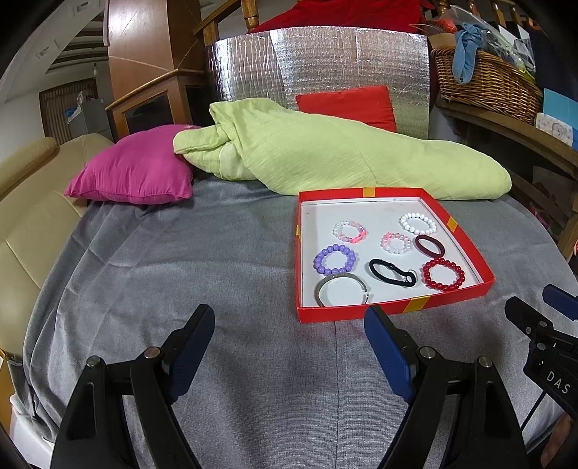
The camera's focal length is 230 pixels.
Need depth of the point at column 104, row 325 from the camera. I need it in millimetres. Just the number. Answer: 248
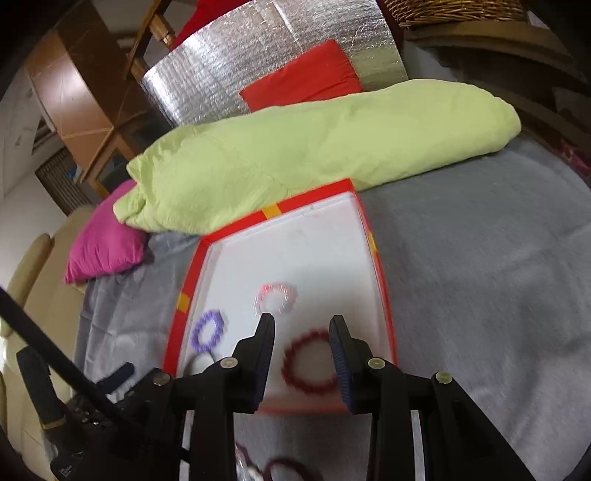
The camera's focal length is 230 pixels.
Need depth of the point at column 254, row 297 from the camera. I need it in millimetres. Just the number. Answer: 268
